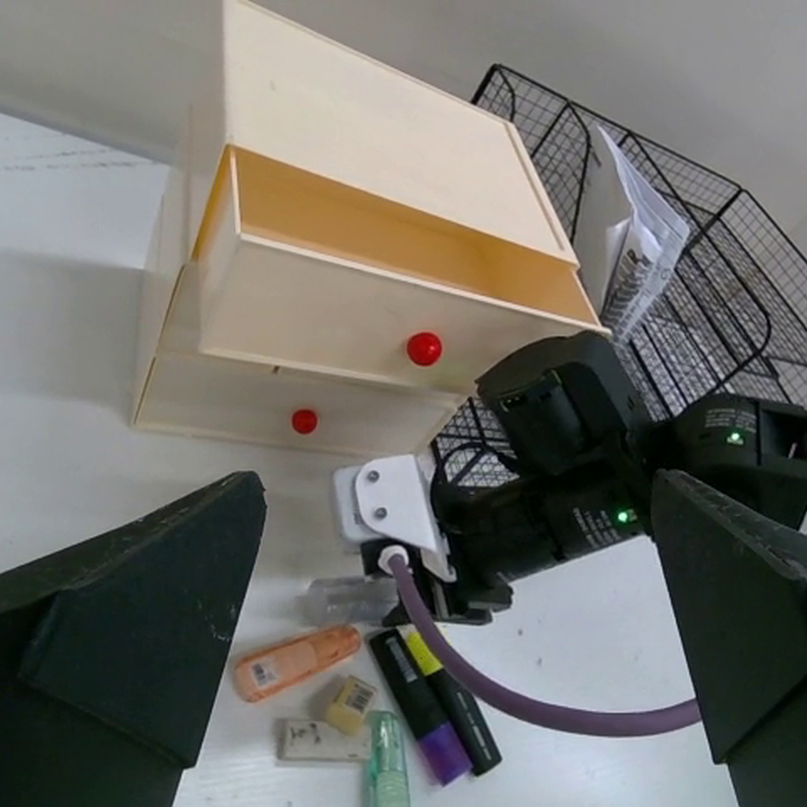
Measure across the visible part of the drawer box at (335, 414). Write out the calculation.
Physical size: about 21.9 cm
Opposite edges: (148, 389), (438, 429)
Size in pixels = sqrt((438 - 148)^2 + (429 - 389)^2) = 293 px
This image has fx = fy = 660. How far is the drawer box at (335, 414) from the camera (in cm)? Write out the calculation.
Depth = focal length * physical size / size in pixels = 660 * 21.9 / 293 = 49.3 cm
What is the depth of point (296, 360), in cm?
34.9
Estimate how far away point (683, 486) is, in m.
0.13
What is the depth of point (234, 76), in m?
0.35
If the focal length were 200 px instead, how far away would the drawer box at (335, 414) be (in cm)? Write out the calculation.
Depth = focal length * physical size / size in pixels = 200 * 21.9 / 293 = 14.9 cm
